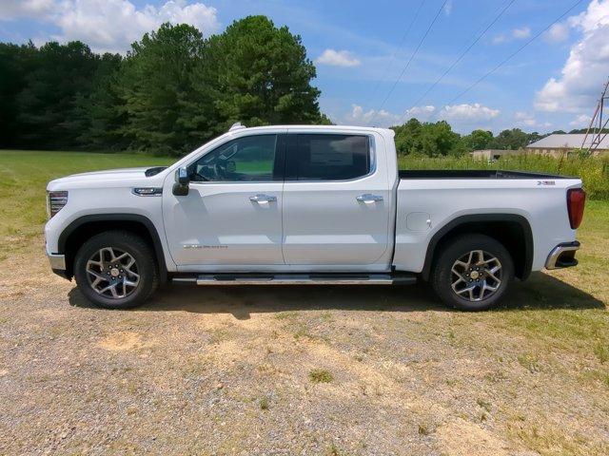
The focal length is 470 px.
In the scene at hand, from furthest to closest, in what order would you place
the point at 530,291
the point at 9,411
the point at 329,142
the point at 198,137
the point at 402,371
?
the point at 198,137
the point at 530,291
the point at 329,142
the point at 402,371
the point at 9,411

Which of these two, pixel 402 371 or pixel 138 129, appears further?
pixel 138 129

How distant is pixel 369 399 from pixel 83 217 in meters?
3.20

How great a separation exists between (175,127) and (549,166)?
149 feet

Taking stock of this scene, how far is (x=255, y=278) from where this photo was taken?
4641 millimetres

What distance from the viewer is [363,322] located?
14.9 ft

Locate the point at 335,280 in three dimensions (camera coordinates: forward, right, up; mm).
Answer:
(4641, 307, -523)

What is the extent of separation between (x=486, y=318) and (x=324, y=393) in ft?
7.12

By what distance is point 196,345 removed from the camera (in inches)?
158

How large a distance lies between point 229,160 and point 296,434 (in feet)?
9.01

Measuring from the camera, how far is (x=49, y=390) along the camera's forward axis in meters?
3.29

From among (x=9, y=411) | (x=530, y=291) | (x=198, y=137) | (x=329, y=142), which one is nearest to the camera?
(x=9, y=411)

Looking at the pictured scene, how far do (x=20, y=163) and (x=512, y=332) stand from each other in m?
28.1

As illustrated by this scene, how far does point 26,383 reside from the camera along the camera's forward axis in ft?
11.1

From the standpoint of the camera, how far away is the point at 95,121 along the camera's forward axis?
201ft

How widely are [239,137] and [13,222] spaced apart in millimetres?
7188

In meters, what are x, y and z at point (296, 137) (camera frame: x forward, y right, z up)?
(4.72, -0.08, 0.92)

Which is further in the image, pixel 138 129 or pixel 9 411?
pixel 138 129

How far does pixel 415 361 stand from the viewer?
12.4 ft

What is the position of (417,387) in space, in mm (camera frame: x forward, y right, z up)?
(3396, 818, -1156)

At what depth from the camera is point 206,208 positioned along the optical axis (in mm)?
4531

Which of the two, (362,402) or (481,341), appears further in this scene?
(481,341)

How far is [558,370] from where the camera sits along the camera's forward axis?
363 centimetres
